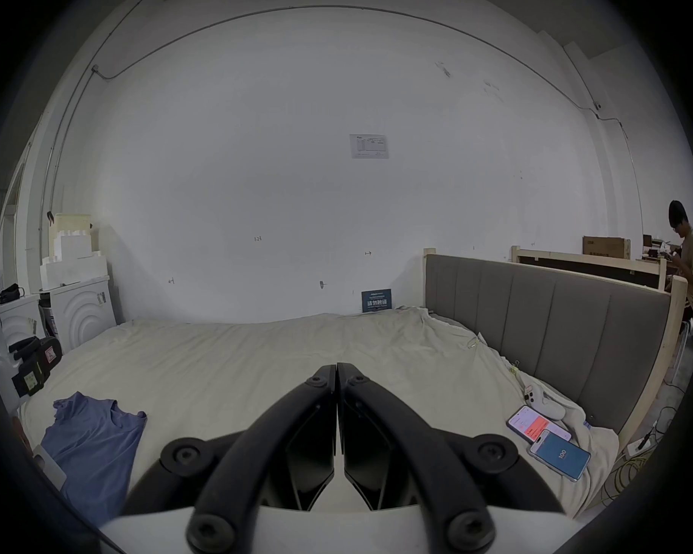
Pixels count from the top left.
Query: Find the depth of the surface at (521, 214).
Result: About 129.5 centimeters
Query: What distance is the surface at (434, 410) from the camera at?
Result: About 41.6 centimeters
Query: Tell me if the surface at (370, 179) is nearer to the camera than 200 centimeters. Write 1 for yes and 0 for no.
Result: 1
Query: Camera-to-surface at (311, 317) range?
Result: About 117.3 centimeters
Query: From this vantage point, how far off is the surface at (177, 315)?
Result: About 110.9 centimeters
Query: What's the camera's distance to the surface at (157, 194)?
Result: About 98.0 centimeters
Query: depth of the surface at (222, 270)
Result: About 111.7 centimeters
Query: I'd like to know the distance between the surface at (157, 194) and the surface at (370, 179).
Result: About 139.2 centimeters
